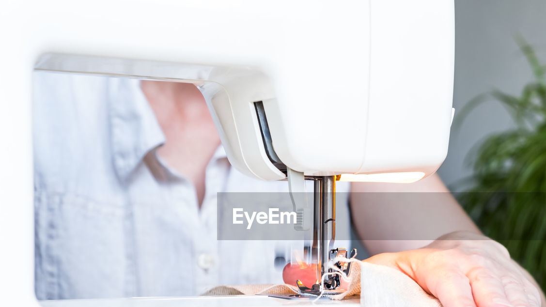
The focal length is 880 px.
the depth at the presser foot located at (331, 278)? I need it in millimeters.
The presser foot located at (331, 278) sits 470 millimeters from the camera.
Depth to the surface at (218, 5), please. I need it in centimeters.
In camera coordinates, the surface at (218, 5) has a depth of 42.3 centimeters.
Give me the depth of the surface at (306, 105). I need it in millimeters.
The camera sees the surface at (306, 105) at a depth of 438 millimeters.
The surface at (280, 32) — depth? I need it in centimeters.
The depth of the surface at (280, 32) is 43.1 centimeters.
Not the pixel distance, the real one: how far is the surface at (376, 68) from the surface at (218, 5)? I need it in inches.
The actual distance between the surface at (376, 68) and the surface at (218, 5) is close to 3.3 inches.
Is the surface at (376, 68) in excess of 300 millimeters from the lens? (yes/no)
Yes
